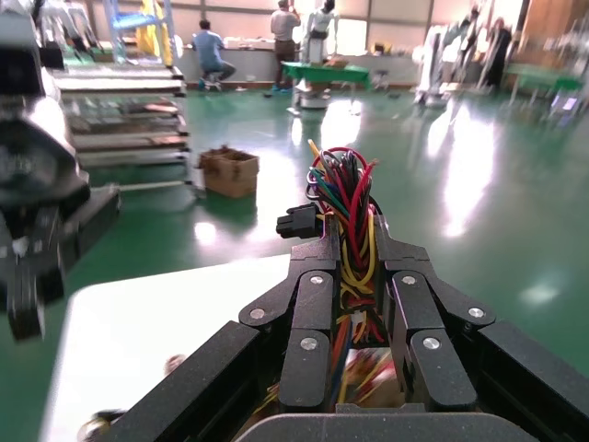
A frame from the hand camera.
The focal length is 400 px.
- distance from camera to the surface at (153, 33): 454 centimeters
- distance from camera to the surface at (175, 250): 230 centimeters
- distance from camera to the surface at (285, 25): 594 centimeters
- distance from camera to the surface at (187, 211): 271 centimeters
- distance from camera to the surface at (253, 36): 612 centimeters
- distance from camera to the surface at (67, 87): 246 centimeters
